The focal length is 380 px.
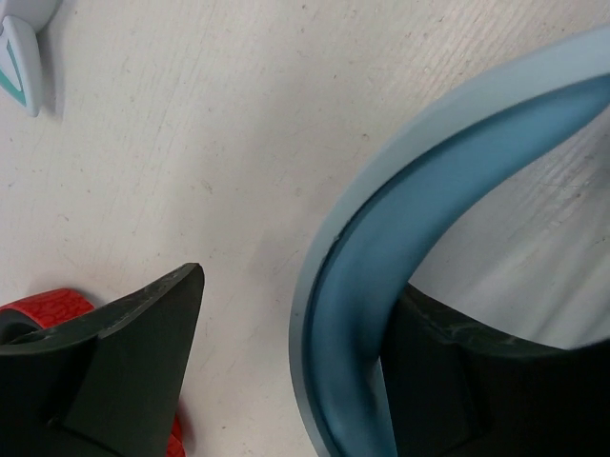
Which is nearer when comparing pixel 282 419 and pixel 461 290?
pixel 461 290

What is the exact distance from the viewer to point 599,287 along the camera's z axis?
0.142 m

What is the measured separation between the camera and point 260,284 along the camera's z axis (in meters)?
0.208

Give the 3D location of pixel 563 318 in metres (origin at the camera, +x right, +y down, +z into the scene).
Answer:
(0.108, 0.035, 0.150)

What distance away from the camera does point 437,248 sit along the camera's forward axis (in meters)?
0.162

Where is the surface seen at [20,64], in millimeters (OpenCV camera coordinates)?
(-149, -90, 199)

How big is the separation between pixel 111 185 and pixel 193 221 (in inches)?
2.51

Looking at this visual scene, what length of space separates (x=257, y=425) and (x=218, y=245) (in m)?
0.125

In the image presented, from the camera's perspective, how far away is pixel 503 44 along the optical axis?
0.131 meters

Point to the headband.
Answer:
(400, 219)

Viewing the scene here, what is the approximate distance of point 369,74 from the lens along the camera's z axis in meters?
0.152

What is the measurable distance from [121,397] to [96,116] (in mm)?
187

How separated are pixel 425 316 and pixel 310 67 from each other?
0.117 metres

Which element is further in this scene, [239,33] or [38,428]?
[239,33]

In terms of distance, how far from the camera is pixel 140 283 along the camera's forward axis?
249 millimetres

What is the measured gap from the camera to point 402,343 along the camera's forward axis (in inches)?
4.00

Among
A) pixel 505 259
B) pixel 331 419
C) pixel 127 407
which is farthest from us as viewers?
pixel 505 259

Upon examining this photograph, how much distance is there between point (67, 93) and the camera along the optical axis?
224 millimetres
